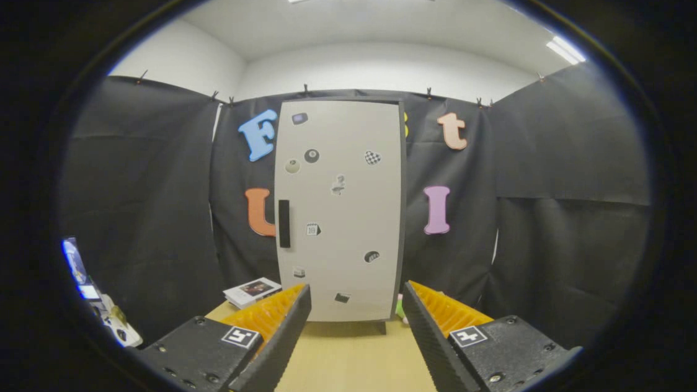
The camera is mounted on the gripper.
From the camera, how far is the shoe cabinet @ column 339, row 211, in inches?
about 22.4 in
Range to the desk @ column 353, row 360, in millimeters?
about 439 mm
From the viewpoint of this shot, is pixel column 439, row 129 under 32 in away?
nope
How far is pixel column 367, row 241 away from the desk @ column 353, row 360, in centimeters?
about 47.0 cm
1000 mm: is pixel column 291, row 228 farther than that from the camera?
nope
